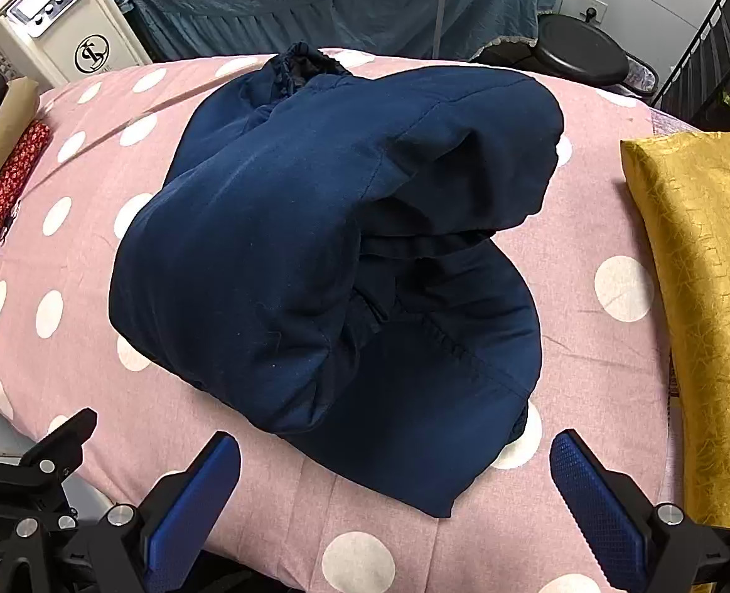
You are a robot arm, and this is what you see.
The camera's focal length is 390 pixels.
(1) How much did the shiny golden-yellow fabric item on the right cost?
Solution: Can't tell from the photo.
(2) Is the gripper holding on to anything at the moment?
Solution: No, its jaws are open and nothing is held between them.
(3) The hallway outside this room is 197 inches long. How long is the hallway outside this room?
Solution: The hallway is 197 inches long.
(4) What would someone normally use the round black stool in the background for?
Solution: It is normally used for sitting on.
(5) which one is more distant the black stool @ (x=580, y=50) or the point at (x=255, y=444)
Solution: black stool @ (x=580, y=50)
